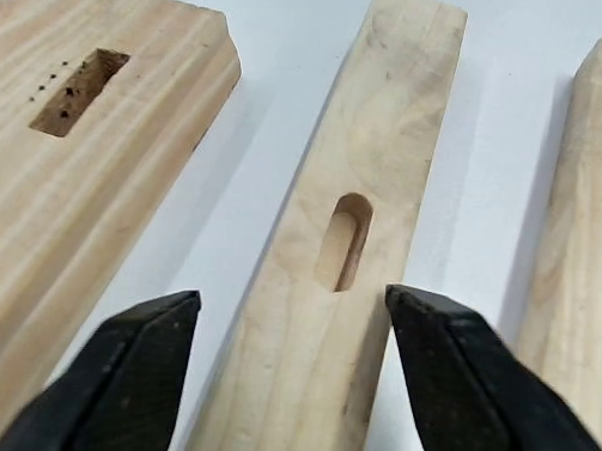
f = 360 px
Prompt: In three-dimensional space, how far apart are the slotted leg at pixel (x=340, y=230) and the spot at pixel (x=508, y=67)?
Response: 113 millimeters

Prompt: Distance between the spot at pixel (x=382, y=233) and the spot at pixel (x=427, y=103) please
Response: 55 millimeters

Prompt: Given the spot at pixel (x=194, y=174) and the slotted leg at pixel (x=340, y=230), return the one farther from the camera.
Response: The spot at pixel (x=194, y=174)

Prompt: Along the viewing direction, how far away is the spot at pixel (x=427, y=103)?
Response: 131 millimeters

